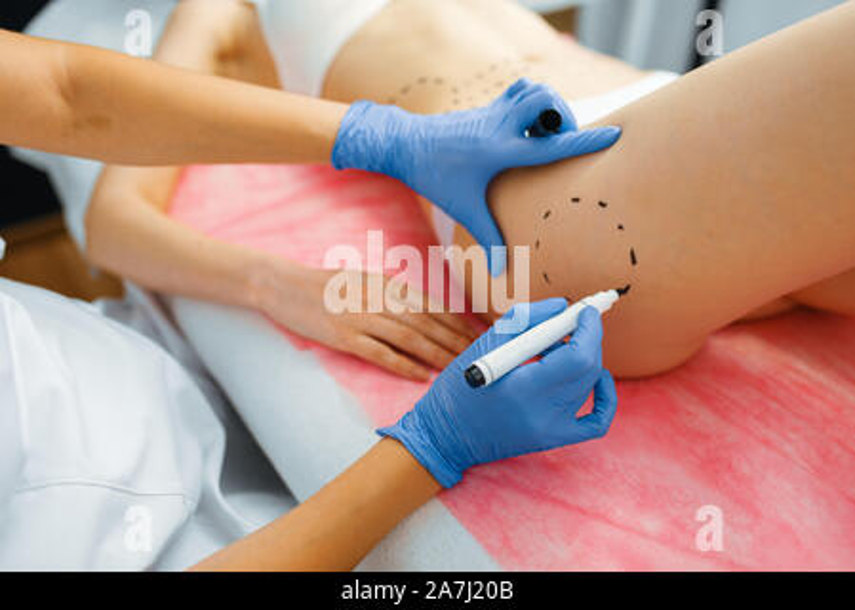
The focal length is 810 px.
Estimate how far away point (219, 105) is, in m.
0.626
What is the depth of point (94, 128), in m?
0.607
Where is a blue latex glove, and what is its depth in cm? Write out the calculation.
Position in the image: (463, 151)
Edge pixels: (334, 155), (619, 136)
Apparent size = √((619 − 334)² + (155 − 136)²) = 286 px
True size ≈ 22.0 cm
Distance from the camera = focal length × true size ÷ apparent size = 810 × 22.0 ÷ 286 = 62.3 cm
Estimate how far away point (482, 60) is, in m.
0.749
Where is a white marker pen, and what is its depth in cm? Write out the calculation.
Position in the image: (536, 340)
Edge pixels: (467, 382), (629, 286)
Apparent size = √((629 − 467)² + (382 − 286)²) = 188 px
True size ≈ 11.7 cm
Distance from the camera = focal length × true size ÷ apparent size = 810 × 11.7 ÷ 188 = 50.4 cm
